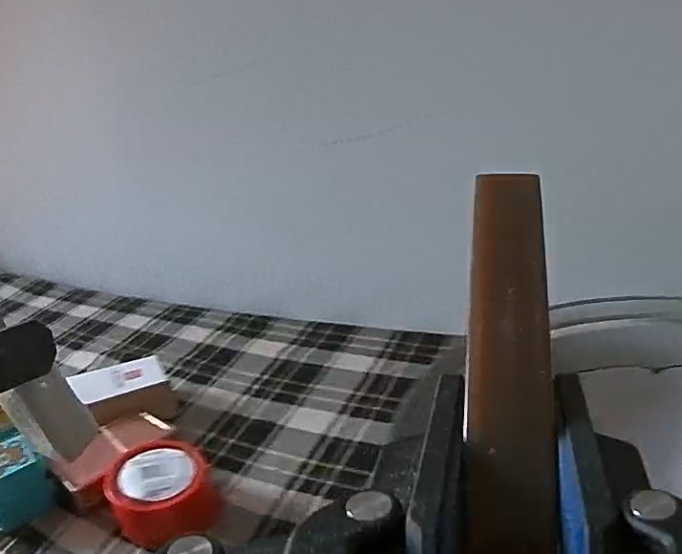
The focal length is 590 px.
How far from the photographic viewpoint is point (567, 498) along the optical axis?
0.083 metres

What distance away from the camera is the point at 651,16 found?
0.301 metres

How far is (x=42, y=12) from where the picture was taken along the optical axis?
0.502 meters

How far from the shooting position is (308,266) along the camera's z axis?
1.510 ft

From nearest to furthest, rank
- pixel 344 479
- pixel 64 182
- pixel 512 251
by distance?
pixel 512 251 → pixel 344 479 → pixel 64 182

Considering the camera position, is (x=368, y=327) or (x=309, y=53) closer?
(x=309, y=53)

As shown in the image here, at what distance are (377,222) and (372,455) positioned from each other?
179mm

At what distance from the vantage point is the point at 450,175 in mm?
392

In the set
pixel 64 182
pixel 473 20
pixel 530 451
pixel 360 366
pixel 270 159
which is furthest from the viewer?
pixel 64 182

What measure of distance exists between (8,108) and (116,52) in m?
0.191

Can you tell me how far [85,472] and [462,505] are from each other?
252mm

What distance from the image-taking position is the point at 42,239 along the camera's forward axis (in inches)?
23.07

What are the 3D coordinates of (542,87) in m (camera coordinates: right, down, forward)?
(0.126, -0.123, 0.347)

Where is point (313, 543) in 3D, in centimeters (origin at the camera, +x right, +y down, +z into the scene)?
(-0.5, 3.6, 7.5)

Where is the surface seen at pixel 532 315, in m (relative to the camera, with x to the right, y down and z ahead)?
(0.038, 0.008, 0.112)

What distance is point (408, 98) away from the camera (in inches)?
15.19

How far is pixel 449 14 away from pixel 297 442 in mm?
283

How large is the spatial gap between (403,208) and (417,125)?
6.0cm

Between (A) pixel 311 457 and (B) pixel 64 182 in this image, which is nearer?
(A) pixel 311 457

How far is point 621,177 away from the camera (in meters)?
0.346

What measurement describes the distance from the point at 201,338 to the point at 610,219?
12.50 inches

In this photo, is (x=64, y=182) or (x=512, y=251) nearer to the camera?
(x=512, y=251)

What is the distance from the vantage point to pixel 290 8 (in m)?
0.397
